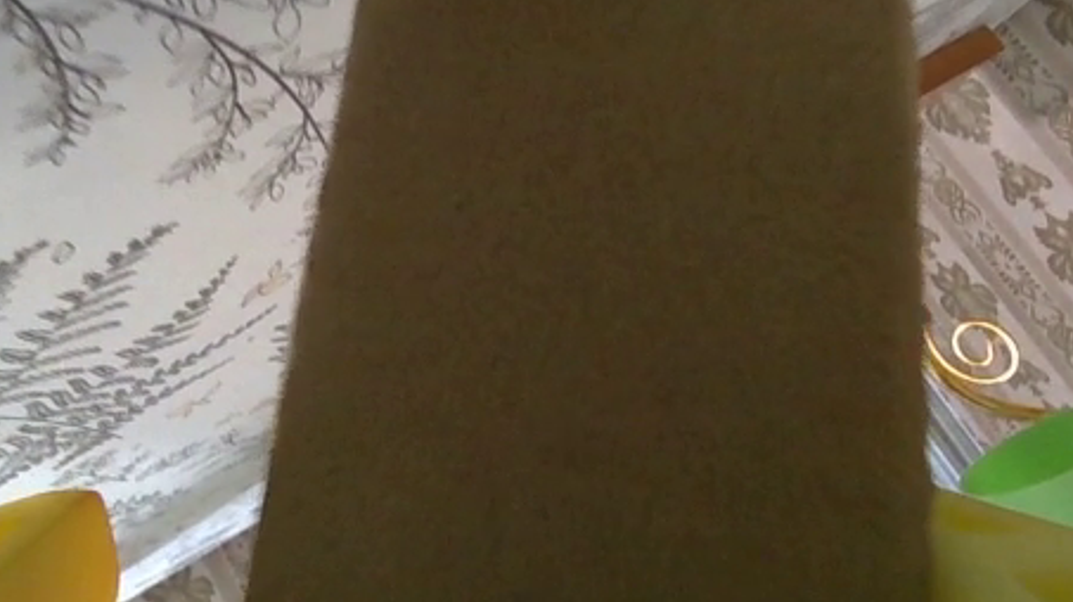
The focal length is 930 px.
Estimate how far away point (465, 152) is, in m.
0.08
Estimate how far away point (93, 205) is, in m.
0.11
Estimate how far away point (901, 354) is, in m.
0.07
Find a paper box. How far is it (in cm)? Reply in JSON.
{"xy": [602, 335], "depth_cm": 7.3}
